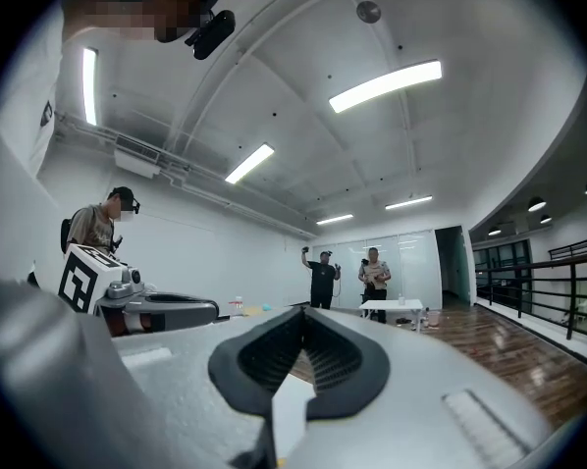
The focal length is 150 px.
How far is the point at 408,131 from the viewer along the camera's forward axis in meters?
1.926

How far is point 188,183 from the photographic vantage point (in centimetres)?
258.3

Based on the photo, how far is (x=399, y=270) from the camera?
364.5 centimetres

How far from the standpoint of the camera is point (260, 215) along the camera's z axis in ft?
12.453

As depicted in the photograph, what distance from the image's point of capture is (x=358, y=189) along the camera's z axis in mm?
4066

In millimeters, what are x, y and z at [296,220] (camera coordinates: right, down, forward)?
(123, -516, 5325)

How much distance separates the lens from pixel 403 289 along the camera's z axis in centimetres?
340.2

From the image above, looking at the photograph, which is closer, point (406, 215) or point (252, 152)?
point (252, 152)

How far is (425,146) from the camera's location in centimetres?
218.2

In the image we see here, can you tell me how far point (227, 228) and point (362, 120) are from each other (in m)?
3.746

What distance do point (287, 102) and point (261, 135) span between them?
81.7 centimetres

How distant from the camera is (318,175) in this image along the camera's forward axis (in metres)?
3.633

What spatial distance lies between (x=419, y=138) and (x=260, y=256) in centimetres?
480.3

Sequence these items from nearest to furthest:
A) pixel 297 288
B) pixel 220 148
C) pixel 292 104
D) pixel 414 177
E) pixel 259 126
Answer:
pixel 292 104, pixel 259 126, pixel 220 148, pixel 414 177, pixel 297 288

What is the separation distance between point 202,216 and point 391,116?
432.8 centimetres

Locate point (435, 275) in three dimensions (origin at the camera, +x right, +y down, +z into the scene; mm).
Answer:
(3823, 1110, 2931)

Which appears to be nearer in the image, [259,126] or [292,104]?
[292,104]

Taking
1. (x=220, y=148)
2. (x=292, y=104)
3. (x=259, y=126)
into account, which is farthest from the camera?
(x=220, y=148)

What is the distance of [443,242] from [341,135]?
423.0cm

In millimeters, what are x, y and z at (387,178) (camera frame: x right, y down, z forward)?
(2514, -1549, 3430)

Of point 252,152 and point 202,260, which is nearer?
point 252,152

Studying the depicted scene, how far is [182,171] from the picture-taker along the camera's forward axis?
236.3 cm

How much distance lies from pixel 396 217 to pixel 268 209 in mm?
4016
